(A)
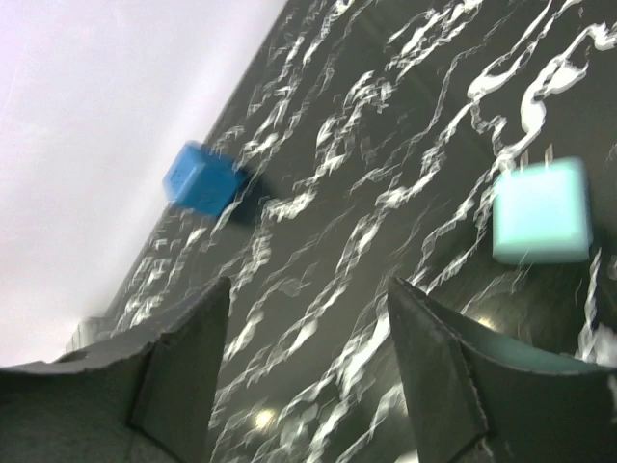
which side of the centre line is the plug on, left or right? right
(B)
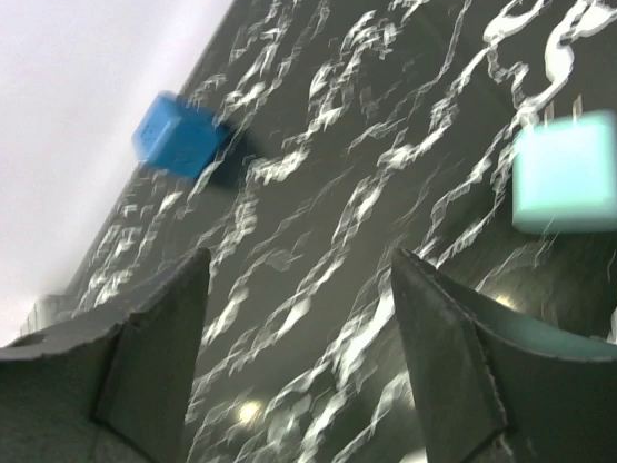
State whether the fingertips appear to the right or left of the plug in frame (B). left
